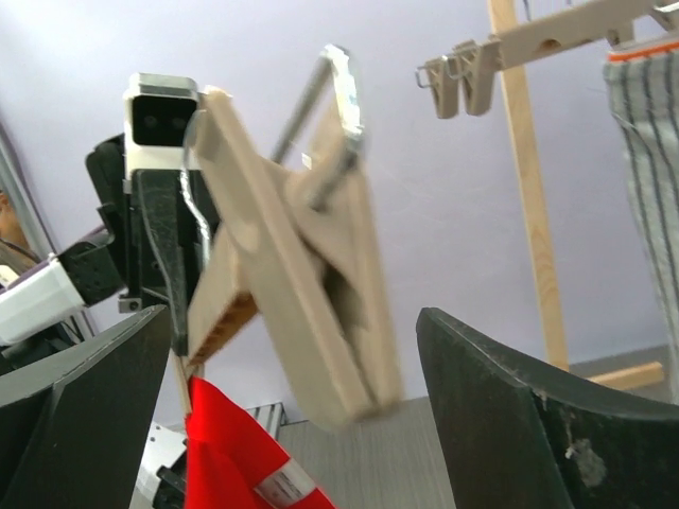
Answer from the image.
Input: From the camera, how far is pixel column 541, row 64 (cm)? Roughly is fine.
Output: 68 cm
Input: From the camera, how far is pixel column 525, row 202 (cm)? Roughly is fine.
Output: 58 cm
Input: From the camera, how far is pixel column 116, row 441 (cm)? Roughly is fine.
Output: 10 cm
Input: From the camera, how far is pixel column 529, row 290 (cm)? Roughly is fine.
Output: 78 cm
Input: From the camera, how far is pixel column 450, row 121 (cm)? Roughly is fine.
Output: 71 cm
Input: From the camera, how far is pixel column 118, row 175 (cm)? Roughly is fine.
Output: 35 cm
